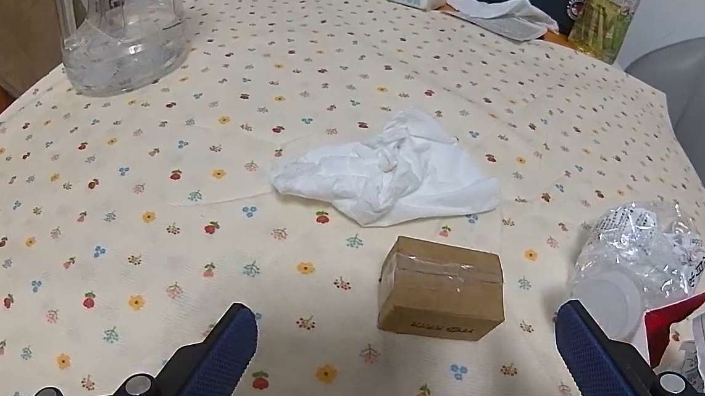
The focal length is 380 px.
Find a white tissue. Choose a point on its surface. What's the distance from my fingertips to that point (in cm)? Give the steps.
Where the fingertips would meet: pixel (403, 299), depth ≈ 13.1 cm
White tissue: pixel (412, 171), depth ≈ 19.7 cm
Forward = object depth - fingertip depth = 19.7 - 13.1 = 6.6 cm
Right of the fingertips ≈ 0.5 cm
Down from the fingertips ≈ -5.0 cm
Distance = √(forward² + right² + down²) = √(6.6² + 0.5² + (-5.0)²) = 8.3 cm
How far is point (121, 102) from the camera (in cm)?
22.2
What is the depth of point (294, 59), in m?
0.301
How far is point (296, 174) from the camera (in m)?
0.179
